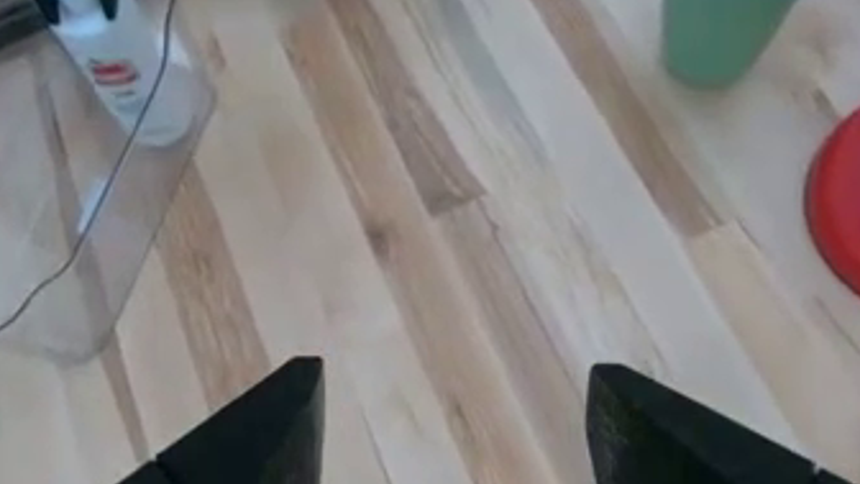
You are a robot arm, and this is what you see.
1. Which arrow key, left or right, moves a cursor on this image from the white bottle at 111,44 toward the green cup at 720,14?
right
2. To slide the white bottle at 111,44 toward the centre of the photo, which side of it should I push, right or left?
left
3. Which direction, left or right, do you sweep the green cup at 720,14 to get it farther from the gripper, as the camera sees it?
right
